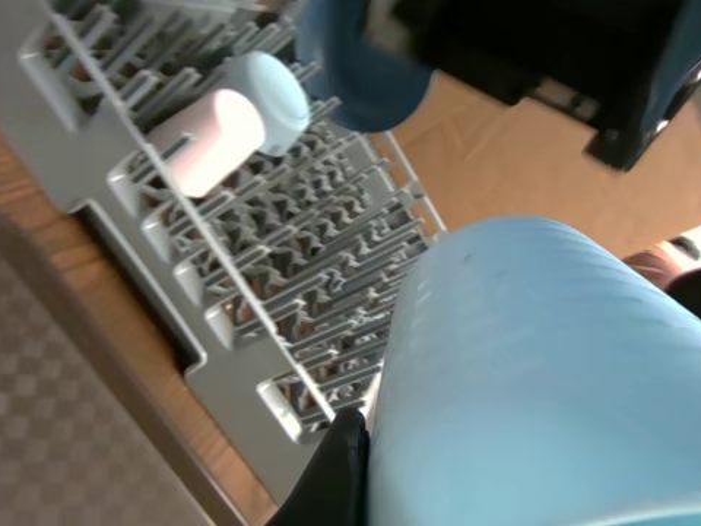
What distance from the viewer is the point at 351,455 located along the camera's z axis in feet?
0.24

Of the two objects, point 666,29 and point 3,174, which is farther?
point 3,174

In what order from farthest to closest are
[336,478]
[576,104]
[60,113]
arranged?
[60,113]
[576,104]
[336,478]

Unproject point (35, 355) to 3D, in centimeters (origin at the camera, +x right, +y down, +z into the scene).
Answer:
(-20.1, 5.9, 31.1)

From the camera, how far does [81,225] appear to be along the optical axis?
0.38 metres

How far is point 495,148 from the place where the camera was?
85.4 cm

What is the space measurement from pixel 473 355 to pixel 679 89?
142mm

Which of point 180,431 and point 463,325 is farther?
point 180,431

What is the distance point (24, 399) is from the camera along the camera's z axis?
0.30m

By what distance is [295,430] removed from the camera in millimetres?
386

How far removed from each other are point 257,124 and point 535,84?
0.28m

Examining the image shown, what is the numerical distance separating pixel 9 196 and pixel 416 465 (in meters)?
0.38

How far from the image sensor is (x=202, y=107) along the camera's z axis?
40.1 centimetres

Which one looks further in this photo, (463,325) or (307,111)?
(307,111)

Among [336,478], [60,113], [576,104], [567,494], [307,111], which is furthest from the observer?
[307,111]

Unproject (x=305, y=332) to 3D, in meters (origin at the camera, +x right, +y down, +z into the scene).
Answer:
(-0.048, 0.076, 0.523)

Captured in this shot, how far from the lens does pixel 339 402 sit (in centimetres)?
46.3

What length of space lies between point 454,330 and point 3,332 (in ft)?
1.06

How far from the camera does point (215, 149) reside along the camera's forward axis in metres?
0.41

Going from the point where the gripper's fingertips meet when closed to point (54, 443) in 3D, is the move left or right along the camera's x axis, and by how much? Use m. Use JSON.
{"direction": "left", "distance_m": 0.186}

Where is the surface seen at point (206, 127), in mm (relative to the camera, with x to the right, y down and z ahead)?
(-118, -112, 398)

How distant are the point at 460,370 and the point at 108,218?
1.145ft

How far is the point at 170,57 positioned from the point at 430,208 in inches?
18.10

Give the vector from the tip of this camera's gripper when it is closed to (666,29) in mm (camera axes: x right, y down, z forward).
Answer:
(111, -119, 70)

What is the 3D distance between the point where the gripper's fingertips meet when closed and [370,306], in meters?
0.47

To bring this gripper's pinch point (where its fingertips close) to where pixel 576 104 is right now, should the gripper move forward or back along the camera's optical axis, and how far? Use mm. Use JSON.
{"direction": "forward", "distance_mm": 108}

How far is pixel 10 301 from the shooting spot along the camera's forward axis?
31.3cm
